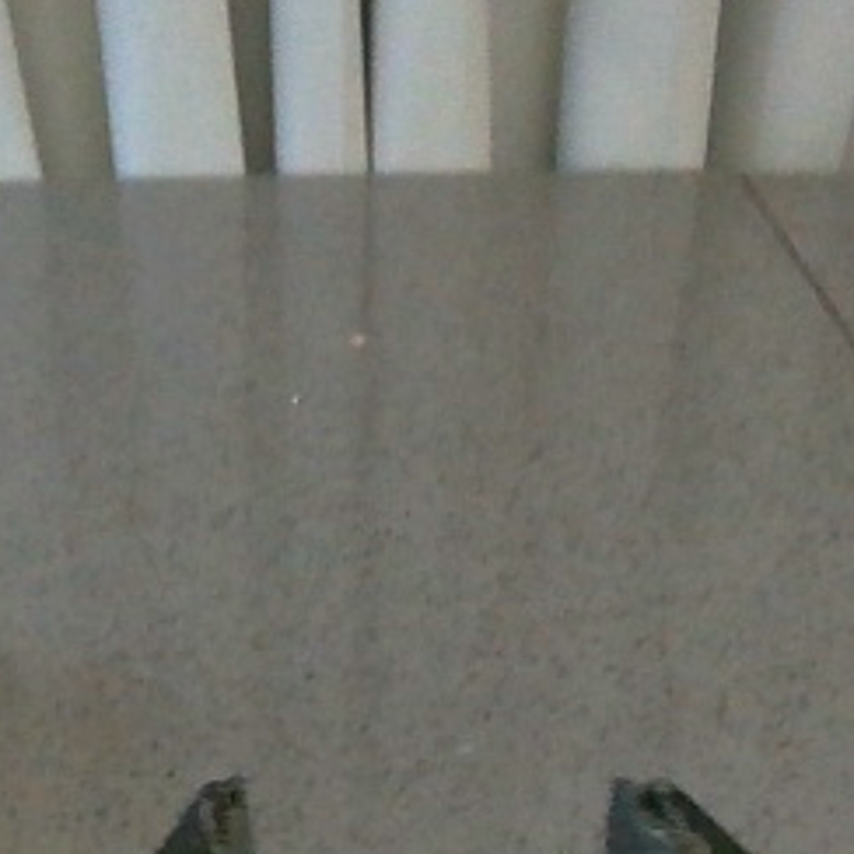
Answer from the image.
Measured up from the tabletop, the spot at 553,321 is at 0.000m.
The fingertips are 0.176m off the tabletop.
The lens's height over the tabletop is 0.249m.
